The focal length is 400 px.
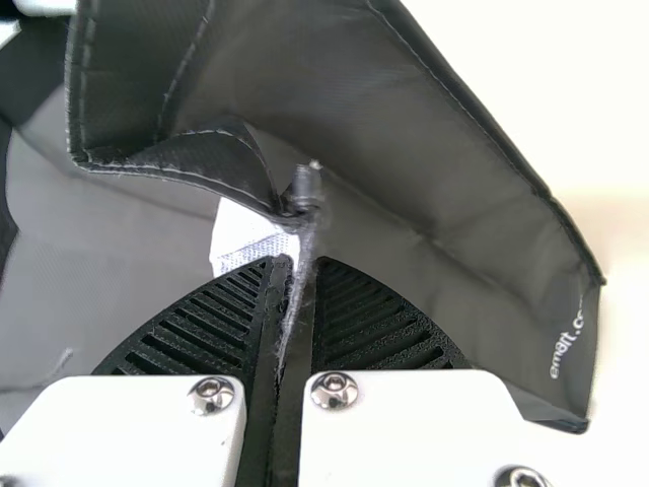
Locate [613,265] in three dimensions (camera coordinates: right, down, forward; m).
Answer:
(0.263, 0.020, 0.360)

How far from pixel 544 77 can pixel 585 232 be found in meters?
0.16

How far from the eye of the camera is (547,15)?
336 millimetres

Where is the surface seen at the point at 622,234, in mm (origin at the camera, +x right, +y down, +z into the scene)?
(276, -7, 366)

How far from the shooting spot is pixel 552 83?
0.40m

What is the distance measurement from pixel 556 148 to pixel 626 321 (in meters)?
0.20

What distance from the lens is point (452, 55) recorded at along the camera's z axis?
1.405 feet

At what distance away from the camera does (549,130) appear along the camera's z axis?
456 mm

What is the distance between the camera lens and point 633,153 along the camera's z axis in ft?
1.29

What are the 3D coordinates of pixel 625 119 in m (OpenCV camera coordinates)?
(0.298, -0.123, 0.391)

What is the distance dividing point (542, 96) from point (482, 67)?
70 mm

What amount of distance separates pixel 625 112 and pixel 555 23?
12.1cm

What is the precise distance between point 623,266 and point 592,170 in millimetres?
109

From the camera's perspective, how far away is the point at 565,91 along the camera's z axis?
397 mm

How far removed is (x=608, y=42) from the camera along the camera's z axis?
0.33 metres

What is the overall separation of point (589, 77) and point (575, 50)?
0.113 ft

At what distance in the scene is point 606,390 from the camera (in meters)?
0.32

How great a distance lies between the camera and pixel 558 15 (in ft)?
1.09
